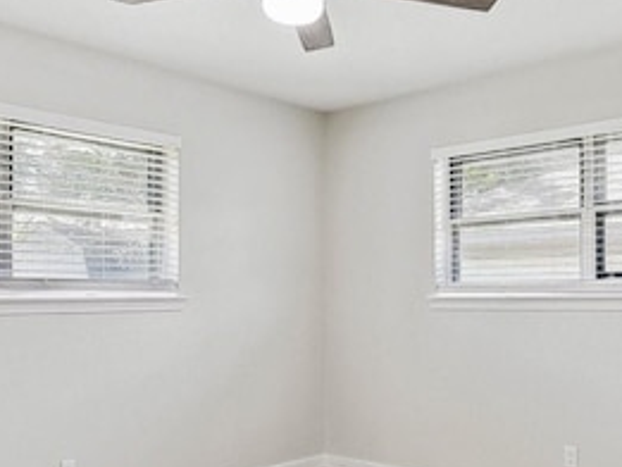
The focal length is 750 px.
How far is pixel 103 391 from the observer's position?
4069mm

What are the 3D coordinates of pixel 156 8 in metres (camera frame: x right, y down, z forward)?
(-0.70, -1.02, 3.60)

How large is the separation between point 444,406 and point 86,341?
2.21m

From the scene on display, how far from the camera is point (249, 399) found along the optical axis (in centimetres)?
484

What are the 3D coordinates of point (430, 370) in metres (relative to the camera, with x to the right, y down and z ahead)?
(0.78, 0.90, 4.76)

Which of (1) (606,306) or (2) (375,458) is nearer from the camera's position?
(1) (606,306)

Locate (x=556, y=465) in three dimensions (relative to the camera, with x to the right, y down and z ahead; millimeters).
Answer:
(1406, 1334, 4109)

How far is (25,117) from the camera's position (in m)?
3.89

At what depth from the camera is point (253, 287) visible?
16.2ft

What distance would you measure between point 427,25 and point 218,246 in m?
1.88

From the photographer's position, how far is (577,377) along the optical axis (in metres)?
4.05

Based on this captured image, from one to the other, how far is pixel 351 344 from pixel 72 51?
8.40 ft

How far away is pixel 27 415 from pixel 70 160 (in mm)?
1343

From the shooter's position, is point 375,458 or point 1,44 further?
point 375,458

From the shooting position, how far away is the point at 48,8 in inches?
143

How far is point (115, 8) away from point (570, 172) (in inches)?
100

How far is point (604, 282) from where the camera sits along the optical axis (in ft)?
13.2

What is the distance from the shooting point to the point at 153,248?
14.6 ft

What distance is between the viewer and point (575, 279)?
416cm

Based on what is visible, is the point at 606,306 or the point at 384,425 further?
the point at 384,425

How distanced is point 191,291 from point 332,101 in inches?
64.5
